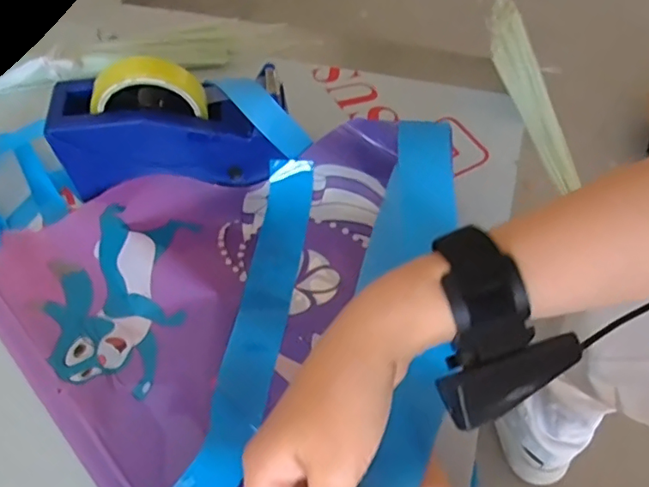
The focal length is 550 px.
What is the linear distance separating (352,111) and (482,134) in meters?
0.137

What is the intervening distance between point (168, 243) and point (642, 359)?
0.414 metres

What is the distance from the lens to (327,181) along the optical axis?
506 mm

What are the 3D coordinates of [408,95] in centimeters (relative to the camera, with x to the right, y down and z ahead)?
(9.1, -16.0, 59.5)

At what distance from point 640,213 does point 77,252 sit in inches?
17.54

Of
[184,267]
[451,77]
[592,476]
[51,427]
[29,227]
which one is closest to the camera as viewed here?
[51,427]

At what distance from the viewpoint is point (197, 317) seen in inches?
17.49

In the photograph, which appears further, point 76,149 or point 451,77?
point 451,77

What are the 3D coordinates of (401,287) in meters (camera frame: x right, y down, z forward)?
(0.035, 0.020, 0.253)

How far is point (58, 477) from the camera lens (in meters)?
0.392

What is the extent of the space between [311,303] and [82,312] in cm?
19.3

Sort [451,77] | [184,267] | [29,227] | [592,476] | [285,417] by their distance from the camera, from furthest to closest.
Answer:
[592,476] → [451,77] → [29,227] → [184,267] → [285,417]

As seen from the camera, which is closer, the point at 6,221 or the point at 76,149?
the point at 76,149

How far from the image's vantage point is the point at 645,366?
0.458 metres

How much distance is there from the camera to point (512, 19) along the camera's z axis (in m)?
0.508

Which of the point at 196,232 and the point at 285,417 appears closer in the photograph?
the point at 285,417

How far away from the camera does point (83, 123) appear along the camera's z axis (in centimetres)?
46.0

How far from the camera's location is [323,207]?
0.508 metres

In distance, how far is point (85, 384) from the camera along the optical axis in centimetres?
42.9

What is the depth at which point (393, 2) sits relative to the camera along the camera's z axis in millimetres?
1577

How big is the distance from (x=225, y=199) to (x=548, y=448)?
530mm

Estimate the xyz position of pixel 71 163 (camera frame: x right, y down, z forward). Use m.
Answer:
(-0.220, -0.070, 0.480)

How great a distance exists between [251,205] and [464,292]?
0.981ft
